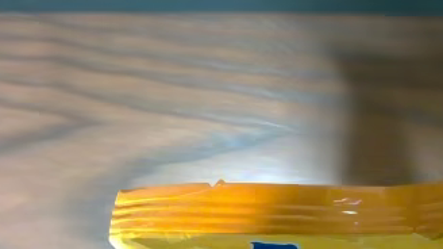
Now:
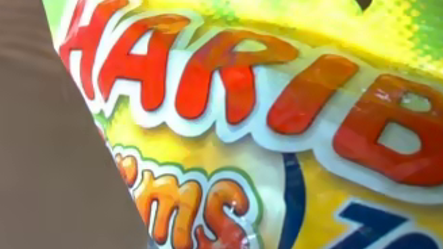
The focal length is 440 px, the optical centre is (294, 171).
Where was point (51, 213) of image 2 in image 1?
out of view
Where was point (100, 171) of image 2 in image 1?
out of view
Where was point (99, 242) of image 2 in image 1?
out of view
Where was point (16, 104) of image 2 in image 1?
out of view
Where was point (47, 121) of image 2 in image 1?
out of view
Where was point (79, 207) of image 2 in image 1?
out of view
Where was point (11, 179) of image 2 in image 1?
out of view
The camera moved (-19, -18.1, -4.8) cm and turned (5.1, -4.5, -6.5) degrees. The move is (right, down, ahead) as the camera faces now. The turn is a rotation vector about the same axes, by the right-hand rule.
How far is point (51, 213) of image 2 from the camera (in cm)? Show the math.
Same point in image 1: out of view, so can't triangulate
Depth by eye: about 33.1 cm
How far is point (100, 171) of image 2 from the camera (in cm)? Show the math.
Same point in image 1: out of view, so can't triangulate
Depth by eye: about 31.9 cm
